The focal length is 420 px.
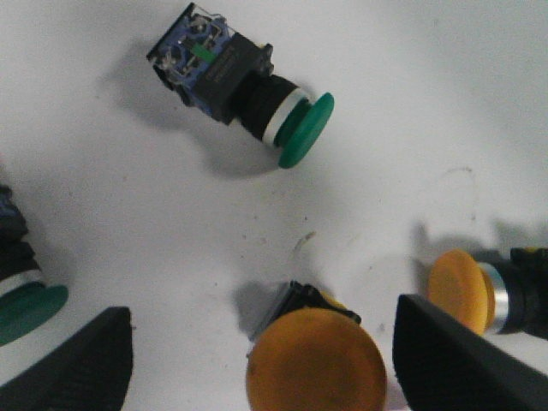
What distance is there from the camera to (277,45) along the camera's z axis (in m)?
0.221

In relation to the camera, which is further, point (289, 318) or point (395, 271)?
point (395, 271)

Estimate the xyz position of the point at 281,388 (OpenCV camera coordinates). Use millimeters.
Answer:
(2, 58, 123)

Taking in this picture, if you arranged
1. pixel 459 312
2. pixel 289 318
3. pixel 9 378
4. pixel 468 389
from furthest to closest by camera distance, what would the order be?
1. pixel 9 378
2. pixel 459 312
3. pixel 289 318
4. pixel 468 389

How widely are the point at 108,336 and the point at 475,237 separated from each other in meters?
0.182

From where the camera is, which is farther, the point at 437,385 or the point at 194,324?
the point at 194,324

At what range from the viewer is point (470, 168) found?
8.51 inches

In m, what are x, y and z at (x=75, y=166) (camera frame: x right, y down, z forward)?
(-0.100, -0.011, 0.215)

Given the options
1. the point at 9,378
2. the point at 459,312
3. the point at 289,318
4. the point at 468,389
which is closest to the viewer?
the point at 468,389

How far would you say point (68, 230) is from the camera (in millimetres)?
212

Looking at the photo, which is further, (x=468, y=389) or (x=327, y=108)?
(x=327, y=108)

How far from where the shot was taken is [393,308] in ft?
0.688

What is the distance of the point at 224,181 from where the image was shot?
0.706ft

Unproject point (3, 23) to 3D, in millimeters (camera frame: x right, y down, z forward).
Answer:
(-140, -86, 221)

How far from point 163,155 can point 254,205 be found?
54mm

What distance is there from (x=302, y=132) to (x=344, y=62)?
0.062m

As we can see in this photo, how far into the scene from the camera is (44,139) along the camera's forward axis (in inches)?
8.51

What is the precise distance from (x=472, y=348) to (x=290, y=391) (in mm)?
52

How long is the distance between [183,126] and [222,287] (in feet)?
0.276

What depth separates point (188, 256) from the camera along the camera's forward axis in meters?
0.212

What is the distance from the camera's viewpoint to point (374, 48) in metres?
0.221

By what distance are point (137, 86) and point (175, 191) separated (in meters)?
0.058

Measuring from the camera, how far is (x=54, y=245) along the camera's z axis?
211 mm
